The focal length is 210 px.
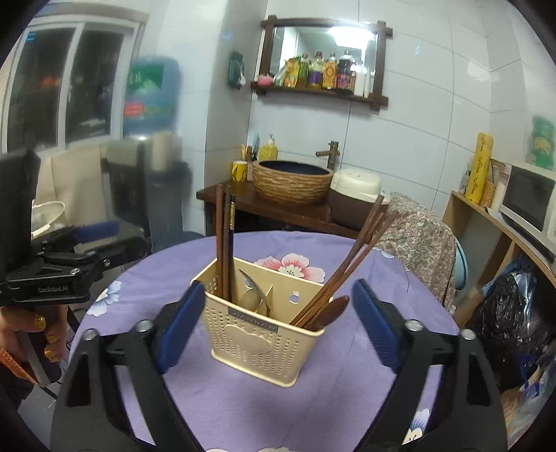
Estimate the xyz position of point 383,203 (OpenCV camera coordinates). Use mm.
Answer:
(364, -72, 678)

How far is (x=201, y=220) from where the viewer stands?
3.579ft

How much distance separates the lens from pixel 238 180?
3.877 feet

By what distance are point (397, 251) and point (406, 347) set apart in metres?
0.745

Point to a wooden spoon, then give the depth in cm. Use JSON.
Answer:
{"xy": [332, 309], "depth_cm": 15.5}

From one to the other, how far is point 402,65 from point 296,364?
53.46 inches

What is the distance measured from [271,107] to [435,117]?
3.176 feet

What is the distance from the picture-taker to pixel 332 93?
92.0 centimetres

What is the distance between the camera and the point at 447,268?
0.659 m

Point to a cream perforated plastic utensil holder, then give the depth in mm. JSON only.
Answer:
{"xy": [268, 334], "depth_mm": 190}

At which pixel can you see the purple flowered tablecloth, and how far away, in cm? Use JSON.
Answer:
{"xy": [348, 379], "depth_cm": 24.9}

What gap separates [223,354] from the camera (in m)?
0.257

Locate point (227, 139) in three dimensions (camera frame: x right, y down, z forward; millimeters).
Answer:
(-278, -460, 1075)

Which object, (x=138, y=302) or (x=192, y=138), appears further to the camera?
(x=192, y=138)

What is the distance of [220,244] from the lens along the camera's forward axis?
24.3 centimetres

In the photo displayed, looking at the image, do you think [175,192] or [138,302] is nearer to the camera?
[138,302]

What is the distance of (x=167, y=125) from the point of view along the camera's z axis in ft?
2.845

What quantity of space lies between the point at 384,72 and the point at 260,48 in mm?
755

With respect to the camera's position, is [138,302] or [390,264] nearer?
[138,302]

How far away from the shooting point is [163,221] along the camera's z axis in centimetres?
99.5
